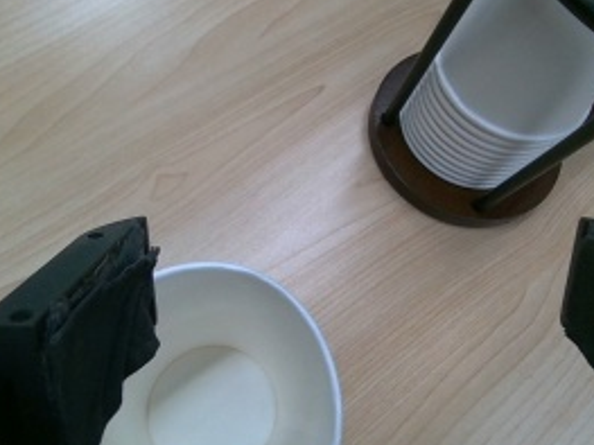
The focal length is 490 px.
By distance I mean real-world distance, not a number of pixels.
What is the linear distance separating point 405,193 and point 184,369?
13.6cm

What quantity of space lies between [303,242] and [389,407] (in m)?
0.086

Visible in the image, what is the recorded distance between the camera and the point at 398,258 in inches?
9.55

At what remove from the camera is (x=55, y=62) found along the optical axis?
26.2 centimetres

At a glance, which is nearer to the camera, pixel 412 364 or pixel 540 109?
pixel 540 109

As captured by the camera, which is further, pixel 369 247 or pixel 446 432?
pixel 369 247

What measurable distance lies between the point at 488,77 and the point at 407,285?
0.101 m

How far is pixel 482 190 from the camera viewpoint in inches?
9.75

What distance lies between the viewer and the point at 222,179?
24.8cm

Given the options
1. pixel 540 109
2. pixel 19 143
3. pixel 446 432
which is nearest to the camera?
pixel 540 109

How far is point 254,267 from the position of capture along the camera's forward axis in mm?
233

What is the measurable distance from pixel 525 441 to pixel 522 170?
122mm

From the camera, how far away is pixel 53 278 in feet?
0.234

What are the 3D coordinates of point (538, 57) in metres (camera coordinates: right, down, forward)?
(0.087, -0.060, 0.176)

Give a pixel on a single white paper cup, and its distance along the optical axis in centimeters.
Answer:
(215, 407), 20.7 centimeters

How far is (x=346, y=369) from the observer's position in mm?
220

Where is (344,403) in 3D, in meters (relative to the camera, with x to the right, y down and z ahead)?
(0.021, 0.080, 0.214)

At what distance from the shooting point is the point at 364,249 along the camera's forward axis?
0.242 metres
